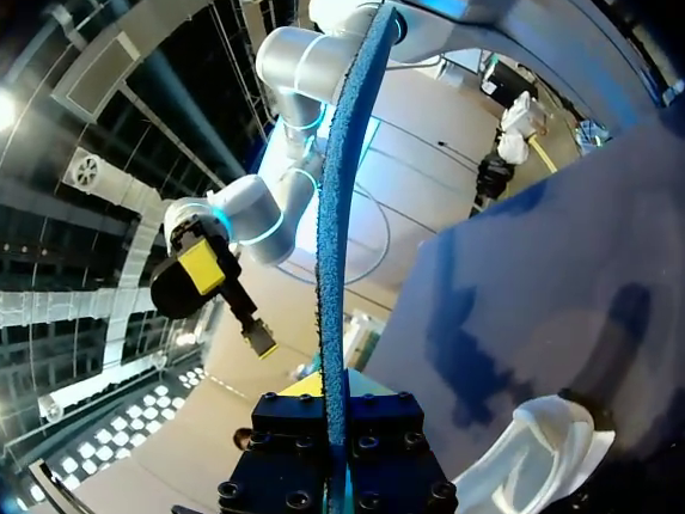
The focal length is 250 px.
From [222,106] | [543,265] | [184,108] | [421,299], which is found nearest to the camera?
[543,265]

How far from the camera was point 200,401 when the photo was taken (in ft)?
6.486

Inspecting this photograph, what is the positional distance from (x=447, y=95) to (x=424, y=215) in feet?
4.750

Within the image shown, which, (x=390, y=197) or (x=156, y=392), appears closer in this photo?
(x=390, y=197)

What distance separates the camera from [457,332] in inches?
18.12

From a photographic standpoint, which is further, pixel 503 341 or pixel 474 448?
pixel 503 341

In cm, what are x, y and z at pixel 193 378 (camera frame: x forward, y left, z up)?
(600.3, 451.1, -359.0)

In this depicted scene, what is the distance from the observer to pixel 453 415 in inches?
12.87

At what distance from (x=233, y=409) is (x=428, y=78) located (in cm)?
408.6

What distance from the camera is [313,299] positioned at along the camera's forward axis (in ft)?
7.271

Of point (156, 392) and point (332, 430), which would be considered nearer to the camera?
point (332, 430)

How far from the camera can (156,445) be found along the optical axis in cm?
122.3

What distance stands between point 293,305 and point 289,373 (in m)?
0.701

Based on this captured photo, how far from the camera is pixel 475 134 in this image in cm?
217.7

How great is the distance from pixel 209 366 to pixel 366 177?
2.507 m

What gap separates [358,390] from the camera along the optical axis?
9.0cm

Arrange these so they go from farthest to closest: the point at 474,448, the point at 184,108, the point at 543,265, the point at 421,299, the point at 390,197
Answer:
the point at 184,108 → the point at 390,197 → the point at 421,299 → the point at 543,265 → the point at 474,448

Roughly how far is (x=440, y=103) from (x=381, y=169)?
1.069 metres

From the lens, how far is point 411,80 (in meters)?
2.154

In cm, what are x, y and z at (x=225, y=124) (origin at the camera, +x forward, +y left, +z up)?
(515.6, 285.4, 331.1)

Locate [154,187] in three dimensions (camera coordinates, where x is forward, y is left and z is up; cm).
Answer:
(411.4, 393.2, 155.0)

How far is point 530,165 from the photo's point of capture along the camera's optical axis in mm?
1556

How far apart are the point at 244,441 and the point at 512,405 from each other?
162.1 cm
